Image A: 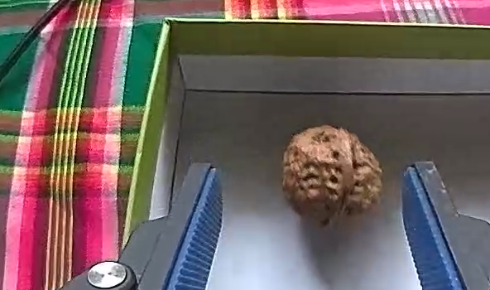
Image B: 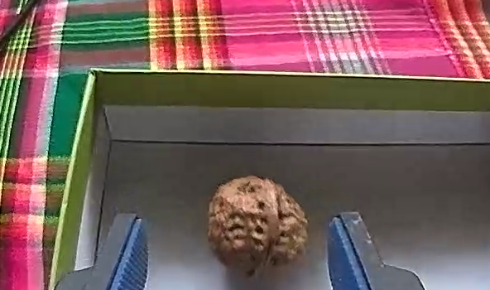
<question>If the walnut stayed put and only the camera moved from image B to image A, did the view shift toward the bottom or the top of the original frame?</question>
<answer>the bottom</answer>
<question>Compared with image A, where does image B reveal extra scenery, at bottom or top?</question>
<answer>top</answer>
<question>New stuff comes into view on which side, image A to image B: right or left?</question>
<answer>right</answer>
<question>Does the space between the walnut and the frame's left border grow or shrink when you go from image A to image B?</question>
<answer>shrink</answer>
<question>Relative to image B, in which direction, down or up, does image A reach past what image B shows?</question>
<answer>down</answer>
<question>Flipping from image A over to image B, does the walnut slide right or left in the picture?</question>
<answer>left</answer>
